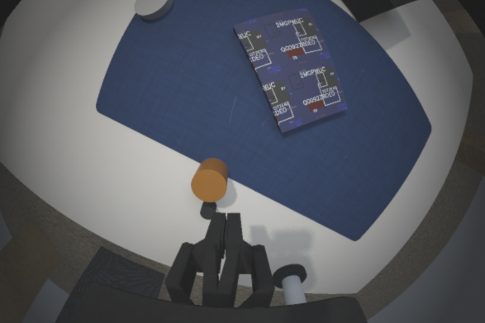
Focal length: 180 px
Prompt: Sideways distance, fingertips to the cylinder at (x=154, y=7)? Answer in a sentence.
Response: My estimate is 0.115 metres left.

Prompt: In tool terms, how much left/right and up/down until the tool tip points at the book? Answer in a sentence.
Response: Translate 0.082 metres right and 0.154 metres up.

Prompt: With depth held fixed, what translation aligns the gripper with the surface at (x=174, y=154)? Answer in a sentence.
Response: Go 0.096 metres left and 0.021 metres up.

Prompt: Specify the displacement of the fingertips to the surface at (x=148, y=105), resolved along the gripper's left-right, up-down and forward-back axes. Answer in a sentence.
Response: I'd say 0.134 metres left, 0.106 metres up and 0.146 metres forward.

Prompt: The cap: left or right of the hand? Answer in a sentence.
Response: Pretty sure it's left.

